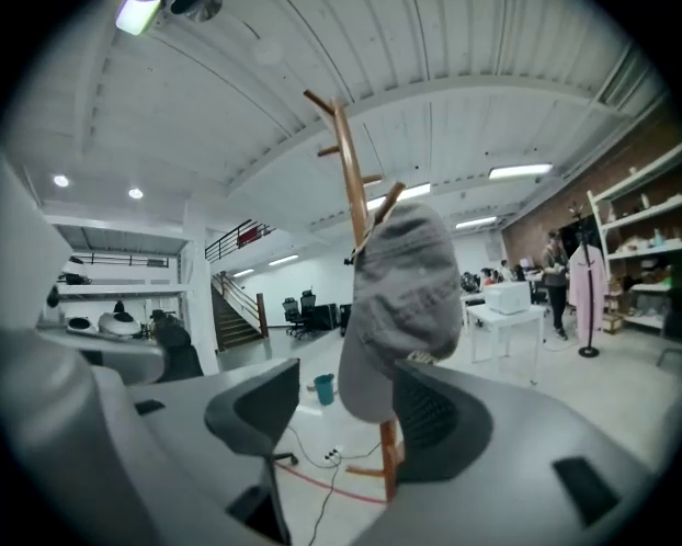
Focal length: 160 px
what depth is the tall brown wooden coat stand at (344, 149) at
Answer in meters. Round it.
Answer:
Approx. 0.3m.
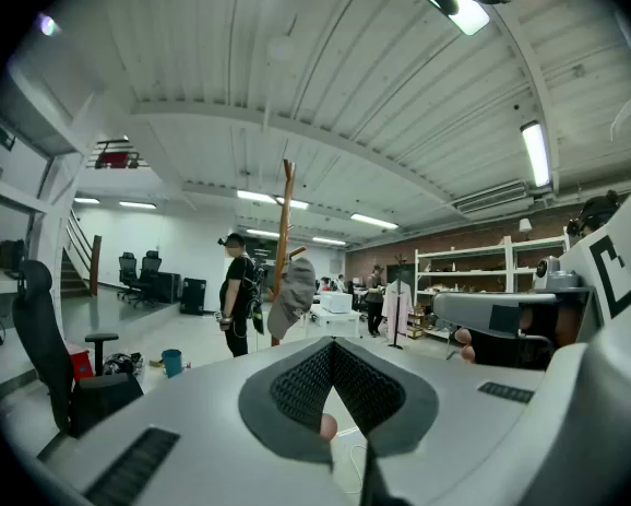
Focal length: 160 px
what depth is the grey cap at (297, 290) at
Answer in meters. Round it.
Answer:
Approx. 0.5m.
